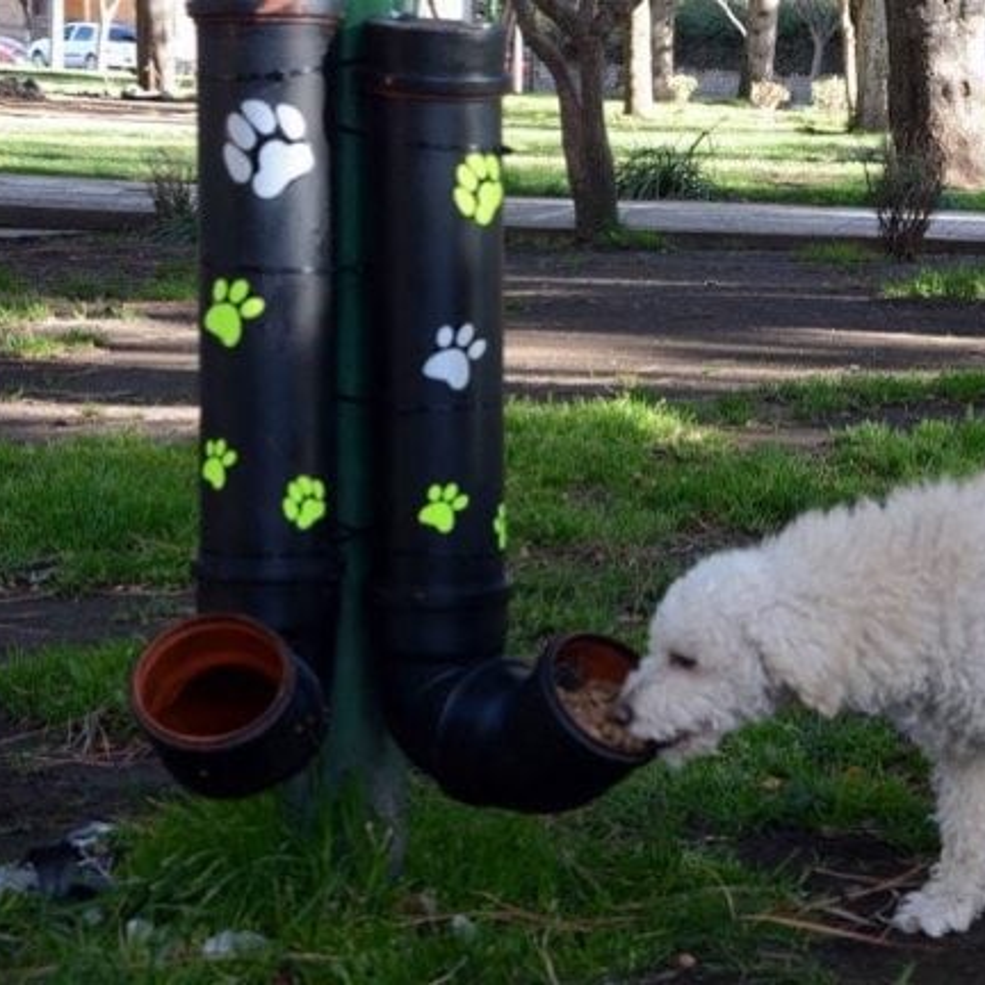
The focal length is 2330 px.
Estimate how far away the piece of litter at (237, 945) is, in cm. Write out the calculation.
Opposite edges: (199, 950), (267, 940)
Actual size ≈ 11.5 cm
Apparent size = √((267 - 199)² + (950 - 940)²) = 69 px
Depth = focal length · actual size / apparent size = 2330 · 11.5 / 69 = 388.3 cm
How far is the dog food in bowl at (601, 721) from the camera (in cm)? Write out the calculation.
Opposite edges: (590, 680), (627, 754)
Actual size ≈ 13.9 cm
Apparent size = √((627 - 590)² + (754 - 680)²) = 83 px
Depth = focal length · actual size / apparent size = 2330 · 13.9 / 83 = 390.2 cm
